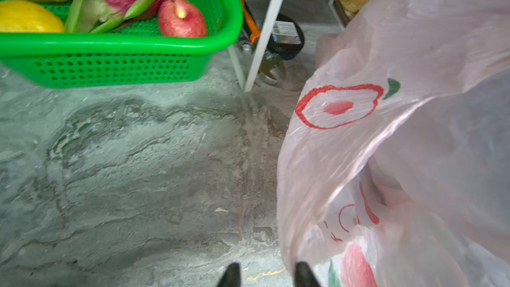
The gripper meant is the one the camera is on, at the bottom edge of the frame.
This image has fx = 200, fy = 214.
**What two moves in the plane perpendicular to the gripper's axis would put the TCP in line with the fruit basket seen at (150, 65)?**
13.0 centimeters left and 7.5 centimeters up

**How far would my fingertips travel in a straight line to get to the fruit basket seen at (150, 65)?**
approximately 23.7 centimeters

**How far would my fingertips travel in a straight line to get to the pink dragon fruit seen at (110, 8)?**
approximately 31.1 centimeters

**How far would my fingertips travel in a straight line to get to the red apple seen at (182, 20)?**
approximately 28.4 centimeters

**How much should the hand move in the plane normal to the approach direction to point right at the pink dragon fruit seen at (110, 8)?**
17.9 centimeters left and 12.9 centimeters up

